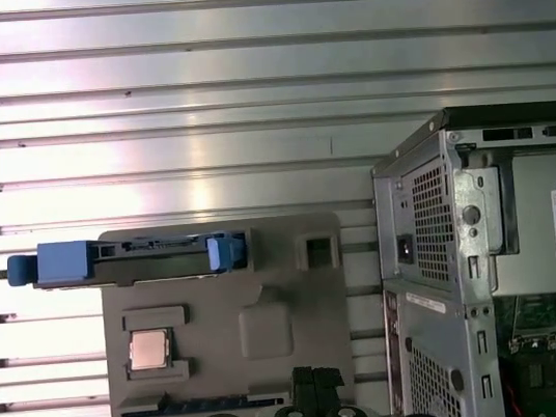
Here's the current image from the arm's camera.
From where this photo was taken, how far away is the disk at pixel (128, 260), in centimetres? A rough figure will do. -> ~22 cm
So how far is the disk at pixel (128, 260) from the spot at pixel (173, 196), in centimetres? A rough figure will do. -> ~17 cm
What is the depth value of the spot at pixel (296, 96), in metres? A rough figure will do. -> ~0.39 m
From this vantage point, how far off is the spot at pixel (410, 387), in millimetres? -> ~299 mm
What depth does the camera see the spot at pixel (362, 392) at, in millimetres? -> ~365 mm
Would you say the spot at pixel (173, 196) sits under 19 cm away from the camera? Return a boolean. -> false
